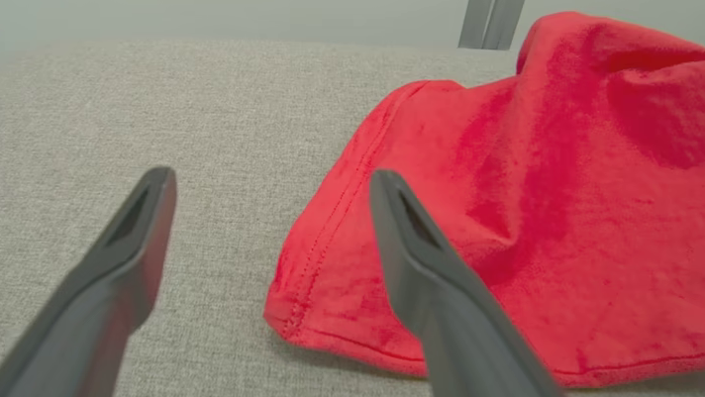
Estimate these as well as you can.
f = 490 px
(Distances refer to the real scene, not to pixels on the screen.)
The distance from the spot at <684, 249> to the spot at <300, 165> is 0.174m.
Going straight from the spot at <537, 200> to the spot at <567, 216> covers 0.016m.
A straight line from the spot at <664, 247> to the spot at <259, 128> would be 0.208m long.
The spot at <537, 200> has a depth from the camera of 0.236m.
